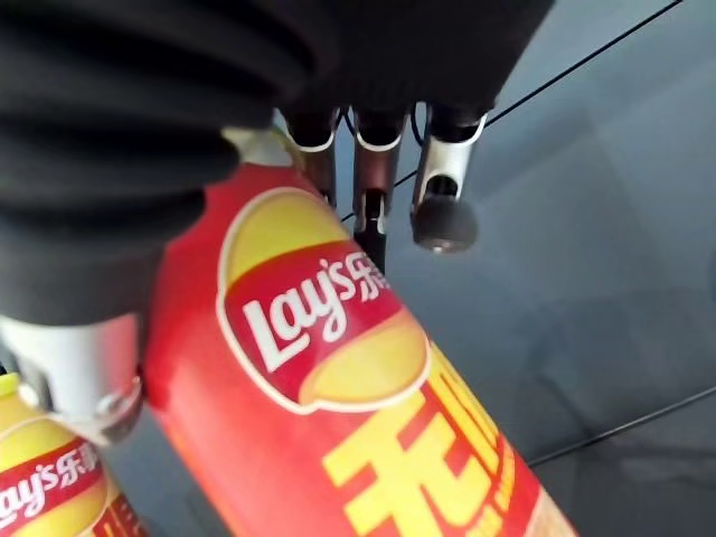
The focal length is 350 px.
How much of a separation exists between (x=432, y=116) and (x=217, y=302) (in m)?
0.084

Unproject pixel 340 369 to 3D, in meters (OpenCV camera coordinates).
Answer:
(0.000, 0.016, 0.068)

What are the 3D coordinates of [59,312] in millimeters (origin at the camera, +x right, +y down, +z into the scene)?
(-42, 4, 54)

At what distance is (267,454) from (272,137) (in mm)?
71

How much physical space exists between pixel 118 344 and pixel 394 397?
51 mm

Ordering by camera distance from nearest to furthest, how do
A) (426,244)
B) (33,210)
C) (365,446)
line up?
(33,210)
(365,446)
(426,244)

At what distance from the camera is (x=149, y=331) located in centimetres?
7.1

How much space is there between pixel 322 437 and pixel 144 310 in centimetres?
3.9

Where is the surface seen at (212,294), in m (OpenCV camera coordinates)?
(-0.024, 0.002, 0.066)

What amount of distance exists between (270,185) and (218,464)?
5.7cm

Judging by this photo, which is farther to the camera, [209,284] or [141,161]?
[209,284]

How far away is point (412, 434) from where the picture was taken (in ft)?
0.217

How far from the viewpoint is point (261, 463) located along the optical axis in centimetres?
6.3

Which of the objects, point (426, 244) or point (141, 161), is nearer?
point (141, 161)

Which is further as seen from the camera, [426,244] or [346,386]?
[426,244]

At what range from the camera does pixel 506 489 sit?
0.069 metres

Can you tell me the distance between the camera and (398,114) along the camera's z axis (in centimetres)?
11.4

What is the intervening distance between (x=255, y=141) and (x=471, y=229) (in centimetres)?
7.1

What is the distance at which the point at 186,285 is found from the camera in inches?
2.66

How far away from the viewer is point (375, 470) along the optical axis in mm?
62

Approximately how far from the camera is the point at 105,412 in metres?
0.069

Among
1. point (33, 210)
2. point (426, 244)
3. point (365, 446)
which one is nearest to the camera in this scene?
point (33, 210)

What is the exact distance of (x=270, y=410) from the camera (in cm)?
6.4
